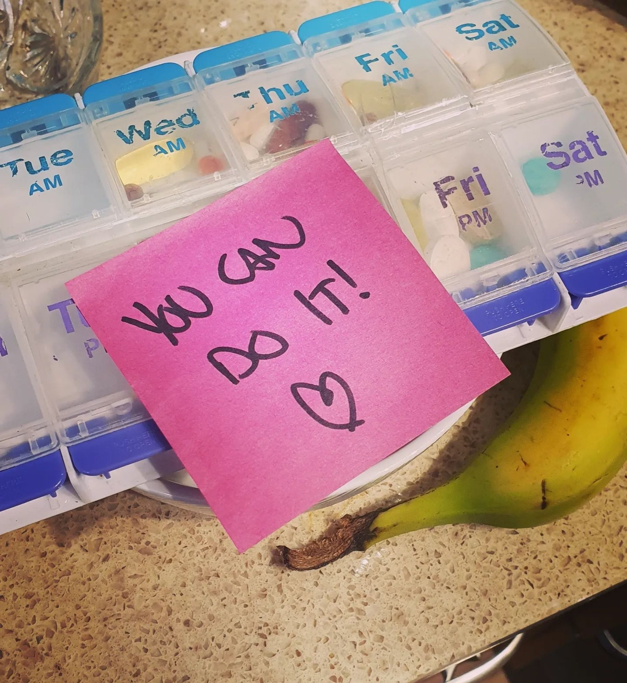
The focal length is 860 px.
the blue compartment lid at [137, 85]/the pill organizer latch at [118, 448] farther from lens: The blue compartment lid.
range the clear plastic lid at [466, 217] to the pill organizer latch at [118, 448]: 0.106 meters.
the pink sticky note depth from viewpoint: 0.209 meters.
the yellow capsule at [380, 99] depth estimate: 0.235 meters.
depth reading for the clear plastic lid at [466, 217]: 0.225 meters.
